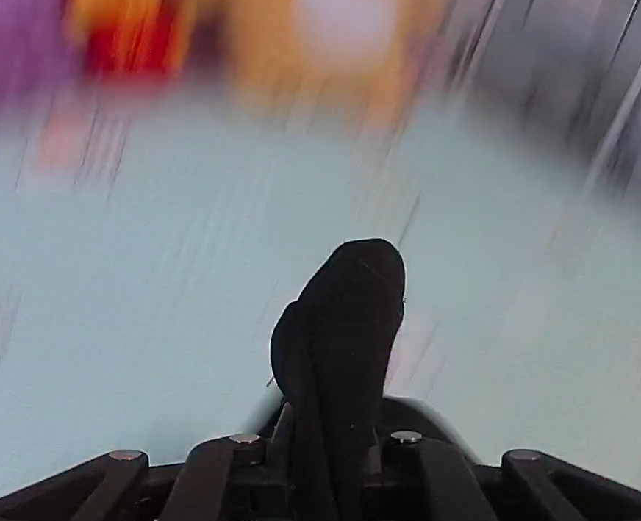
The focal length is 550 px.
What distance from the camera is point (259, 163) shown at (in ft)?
2.283

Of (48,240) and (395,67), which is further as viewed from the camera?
(395,67)

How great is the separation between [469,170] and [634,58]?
1282 millimetres

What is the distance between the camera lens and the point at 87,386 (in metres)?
0.326

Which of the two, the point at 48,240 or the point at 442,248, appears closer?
the point at 48,240

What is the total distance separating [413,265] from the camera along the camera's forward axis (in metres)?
0.595

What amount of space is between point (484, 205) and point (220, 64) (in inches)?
20.02

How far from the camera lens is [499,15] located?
197.0 centimetres

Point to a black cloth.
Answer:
(342,344)

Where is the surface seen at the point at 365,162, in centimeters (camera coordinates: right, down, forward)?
(6.8, -14.9, 81.8)

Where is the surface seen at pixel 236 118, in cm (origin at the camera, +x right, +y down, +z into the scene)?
(-12.9, -21.8, 81.3)

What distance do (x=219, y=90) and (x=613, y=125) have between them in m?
1.567

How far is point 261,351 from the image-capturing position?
0.407m

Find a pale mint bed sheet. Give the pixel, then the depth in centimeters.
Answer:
[118, 314], 39.1 centimeters

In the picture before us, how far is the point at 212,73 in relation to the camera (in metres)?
0.937

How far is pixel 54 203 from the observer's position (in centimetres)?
48.1

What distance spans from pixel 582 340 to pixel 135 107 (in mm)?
665

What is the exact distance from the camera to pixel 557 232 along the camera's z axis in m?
0.845

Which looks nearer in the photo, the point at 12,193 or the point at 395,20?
the point at 12,193
